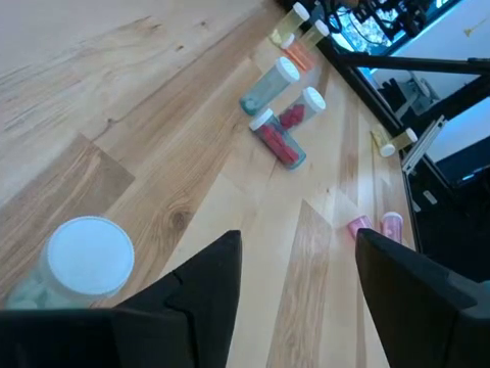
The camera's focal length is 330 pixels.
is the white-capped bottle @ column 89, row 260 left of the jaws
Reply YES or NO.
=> YES
